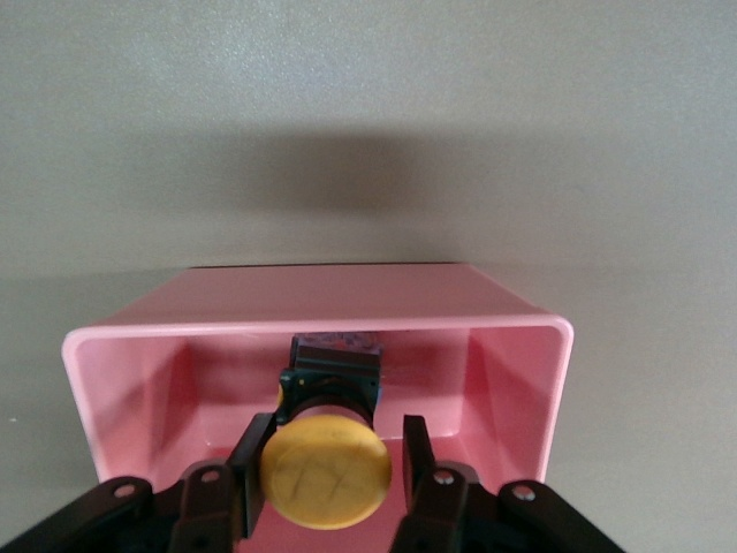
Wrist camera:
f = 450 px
From the camera's point of view, is pixel (569, 472) or pixel (264, 220) farther away? Use a full sentence.
Between pixel (264, 220) and pixel (569, 472), the object deeper in the scene is pixel (569, 472).

Can you see the yellow button? Return a boolean.
true

Where in the image do you see the pink bin, and how far from the camera (in centimeters)?
(321, 327), 12.5 cm

